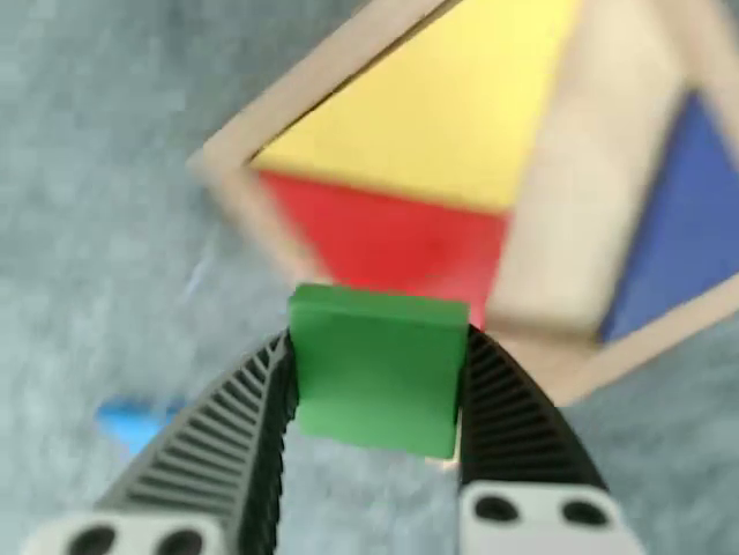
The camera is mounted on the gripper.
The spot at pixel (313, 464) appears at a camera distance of 0.180 m.
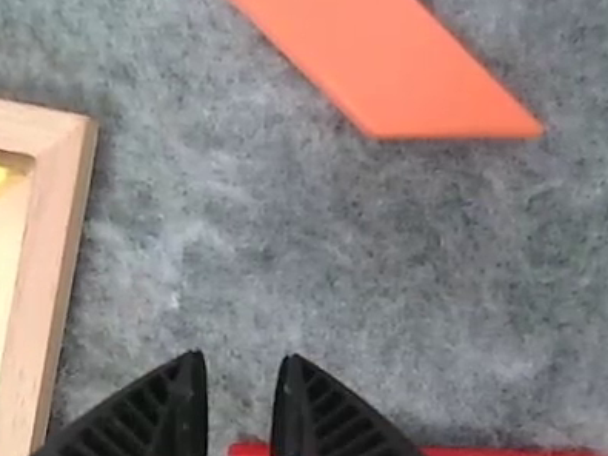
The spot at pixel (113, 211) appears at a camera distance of 0.154 m.
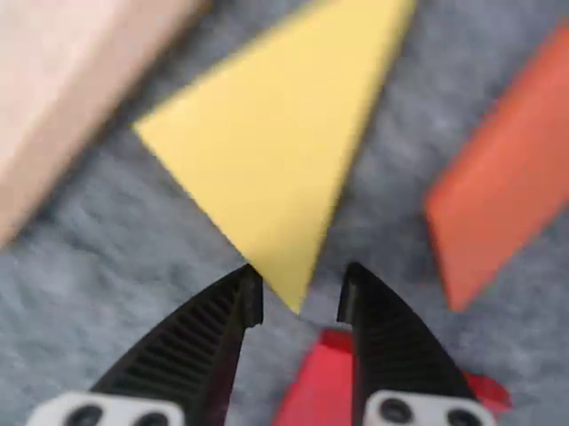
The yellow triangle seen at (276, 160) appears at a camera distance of 0.097 m.
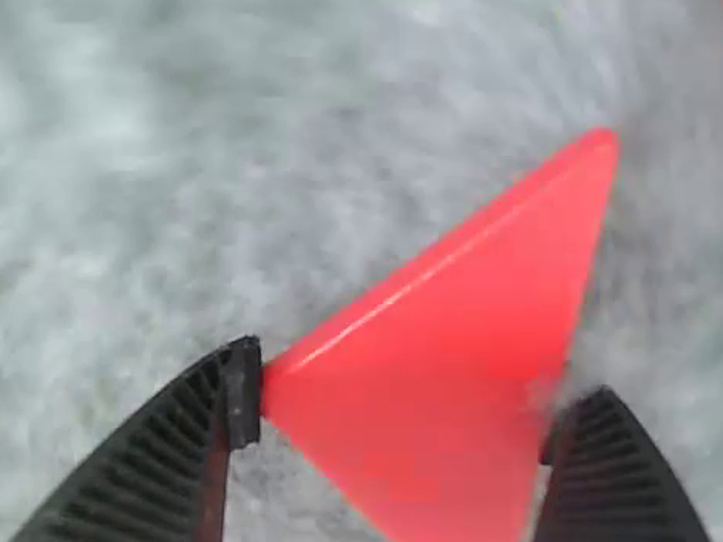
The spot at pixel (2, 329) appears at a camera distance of 0.139 m.
